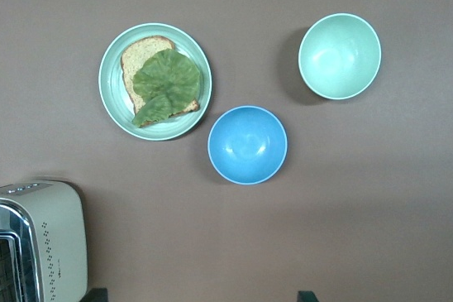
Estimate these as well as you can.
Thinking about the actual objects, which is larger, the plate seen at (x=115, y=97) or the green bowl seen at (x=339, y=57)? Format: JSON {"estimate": "plate"}
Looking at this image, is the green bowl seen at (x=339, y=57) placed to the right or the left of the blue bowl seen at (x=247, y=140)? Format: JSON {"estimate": "right"}
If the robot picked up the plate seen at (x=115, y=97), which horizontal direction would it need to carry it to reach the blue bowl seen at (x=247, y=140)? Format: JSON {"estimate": "right"}
